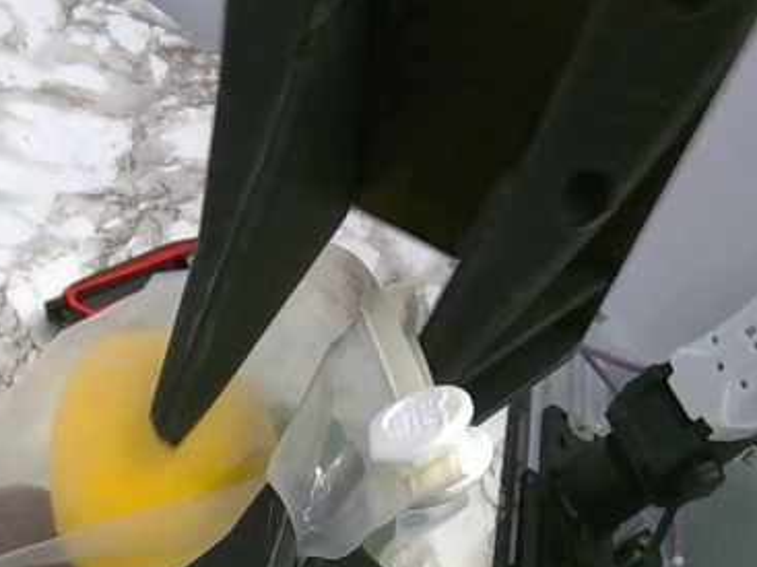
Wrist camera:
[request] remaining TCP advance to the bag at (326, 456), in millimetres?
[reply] 8 millimetres.
